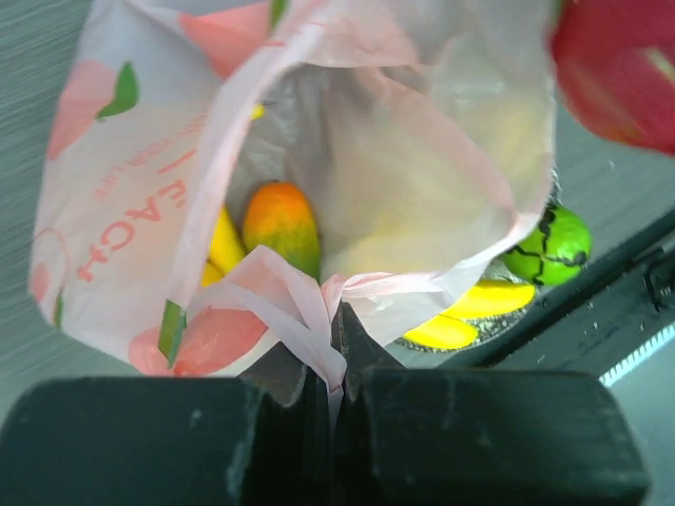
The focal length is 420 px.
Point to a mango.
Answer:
[284,224]

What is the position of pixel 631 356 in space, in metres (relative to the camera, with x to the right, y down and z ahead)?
(0.388, 0.135, 0.543)

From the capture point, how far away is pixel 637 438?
57.0cm

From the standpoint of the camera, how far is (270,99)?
0.33m

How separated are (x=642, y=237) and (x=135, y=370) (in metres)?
0.61

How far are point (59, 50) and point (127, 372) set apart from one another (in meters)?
0.27

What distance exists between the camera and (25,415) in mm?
32

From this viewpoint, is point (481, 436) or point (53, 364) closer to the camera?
point (481, 436)

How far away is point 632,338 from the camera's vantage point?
53.9 cm

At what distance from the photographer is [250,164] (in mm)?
346

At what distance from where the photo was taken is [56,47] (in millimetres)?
311

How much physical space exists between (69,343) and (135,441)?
0.38m

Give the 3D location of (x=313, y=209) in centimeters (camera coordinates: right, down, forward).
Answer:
(-2.0, -3.8, 34.4)

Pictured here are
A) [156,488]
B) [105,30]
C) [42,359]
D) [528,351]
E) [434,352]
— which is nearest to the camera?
[156,488]

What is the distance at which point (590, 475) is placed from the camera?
0.096 ft

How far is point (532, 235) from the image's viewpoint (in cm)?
38.1

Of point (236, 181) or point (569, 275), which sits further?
point (569, 275)

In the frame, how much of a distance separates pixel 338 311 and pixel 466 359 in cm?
39.6
